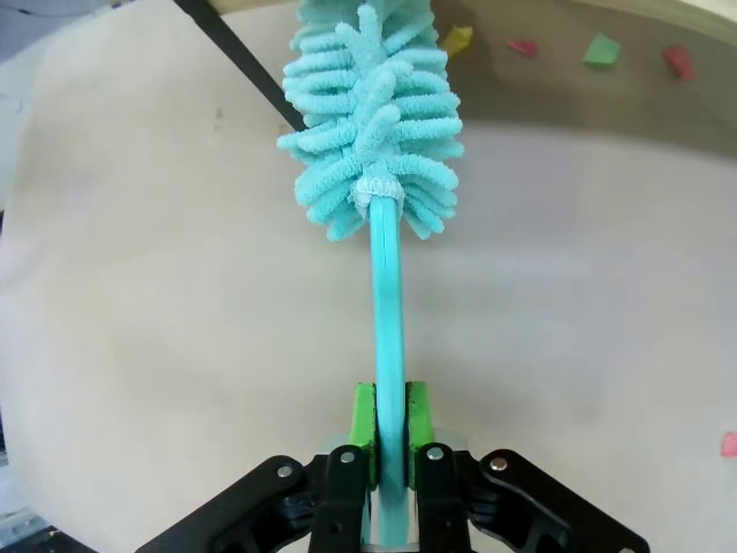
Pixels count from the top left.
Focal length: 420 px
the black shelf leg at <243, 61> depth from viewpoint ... 16.4 cm
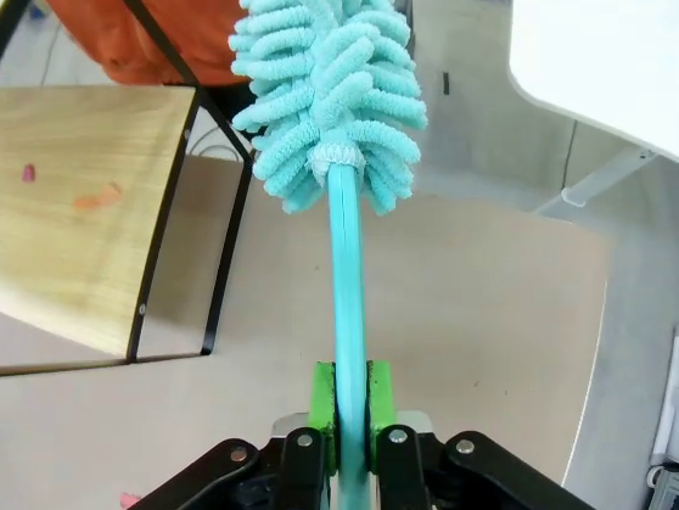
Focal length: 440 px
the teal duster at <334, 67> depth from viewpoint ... 13.0 cm
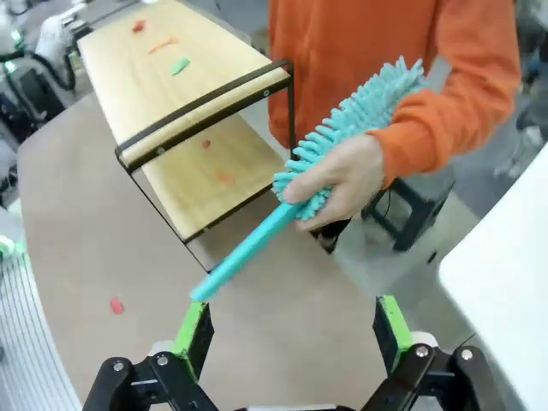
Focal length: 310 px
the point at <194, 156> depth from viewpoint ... 50.1 cm
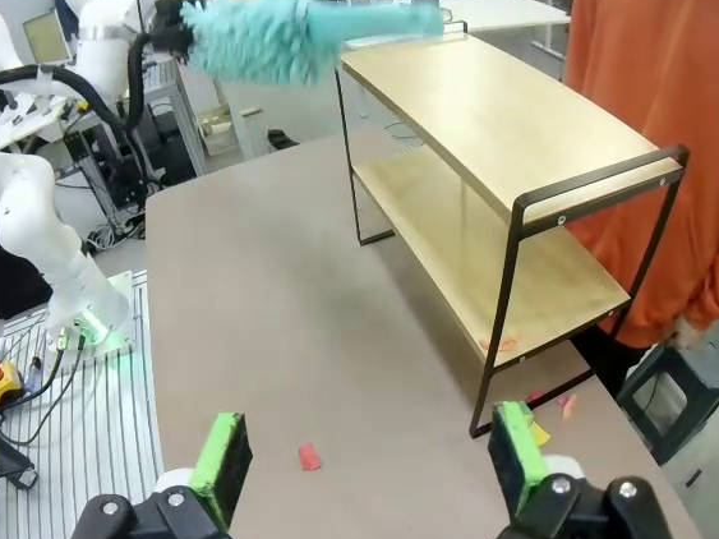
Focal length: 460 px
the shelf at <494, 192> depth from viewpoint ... 32.6 cm
